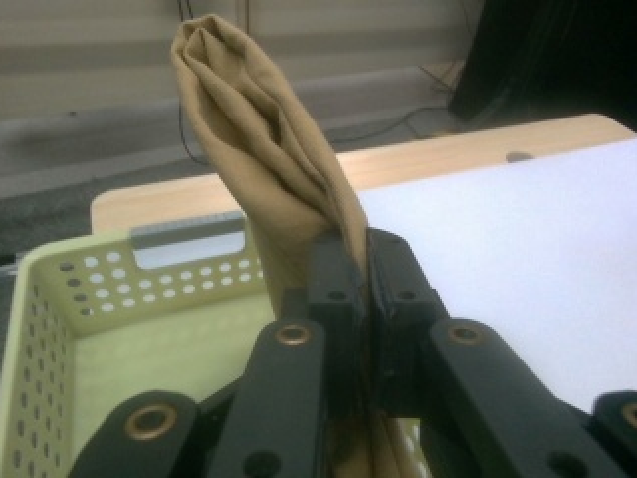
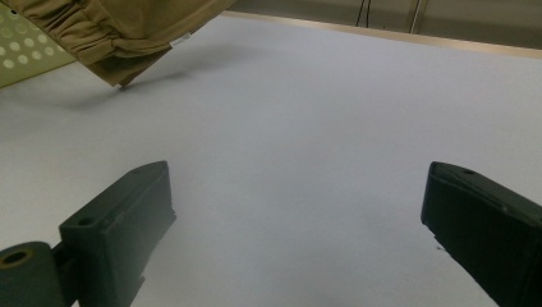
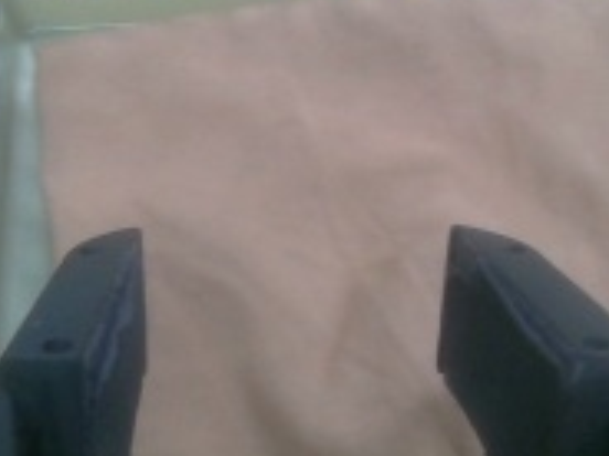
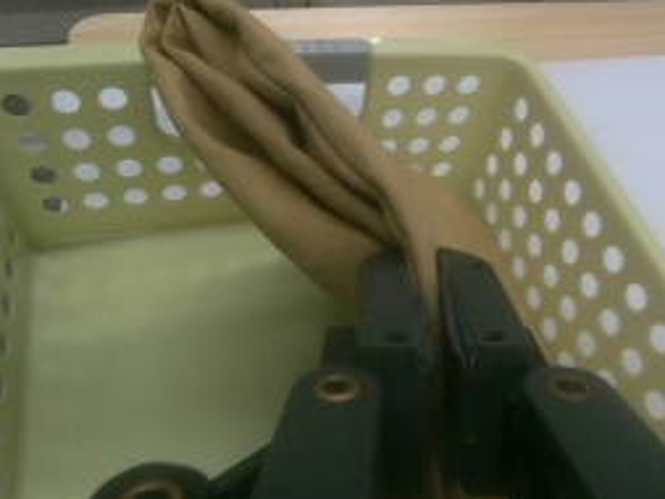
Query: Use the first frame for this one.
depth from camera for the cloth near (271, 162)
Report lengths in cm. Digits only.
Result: 11.8
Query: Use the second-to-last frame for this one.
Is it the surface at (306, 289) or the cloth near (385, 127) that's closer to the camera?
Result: surface at (306, 289)
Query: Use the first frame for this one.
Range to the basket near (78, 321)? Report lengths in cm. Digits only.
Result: 31.2
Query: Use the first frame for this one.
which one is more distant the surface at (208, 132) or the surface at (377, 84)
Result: surface at (377, 84)
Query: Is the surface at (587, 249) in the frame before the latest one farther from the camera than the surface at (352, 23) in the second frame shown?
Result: no
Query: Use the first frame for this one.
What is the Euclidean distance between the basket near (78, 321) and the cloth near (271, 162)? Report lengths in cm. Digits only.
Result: 26.6
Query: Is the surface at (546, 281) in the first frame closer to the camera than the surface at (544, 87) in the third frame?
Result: no
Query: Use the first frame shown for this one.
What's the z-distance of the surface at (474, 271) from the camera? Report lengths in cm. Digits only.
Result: 41.3
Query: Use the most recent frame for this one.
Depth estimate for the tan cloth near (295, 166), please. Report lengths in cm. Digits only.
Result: 12.2
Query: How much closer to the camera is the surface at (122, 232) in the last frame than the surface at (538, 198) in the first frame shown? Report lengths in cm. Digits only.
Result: 26.1
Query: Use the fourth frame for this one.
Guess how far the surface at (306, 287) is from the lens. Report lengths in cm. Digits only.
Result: 24.1
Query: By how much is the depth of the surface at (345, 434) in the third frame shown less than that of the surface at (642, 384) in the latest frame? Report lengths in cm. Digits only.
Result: 3.6
